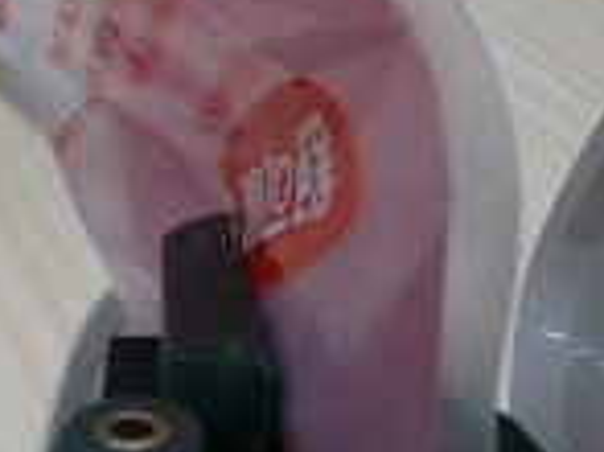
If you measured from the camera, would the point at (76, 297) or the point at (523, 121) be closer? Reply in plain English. I'd say the point at (76, 297).
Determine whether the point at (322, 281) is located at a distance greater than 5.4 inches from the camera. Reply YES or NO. NO
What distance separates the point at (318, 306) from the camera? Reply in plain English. I'd estimate 3.2 inches.
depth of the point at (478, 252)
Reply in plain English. 2.5 inches.
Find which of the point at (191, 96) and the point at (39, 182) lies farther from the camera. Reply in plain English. The point at (39, 182), I'd say.
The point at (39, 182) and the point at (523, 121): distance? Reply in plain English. I get 7.3 inches.
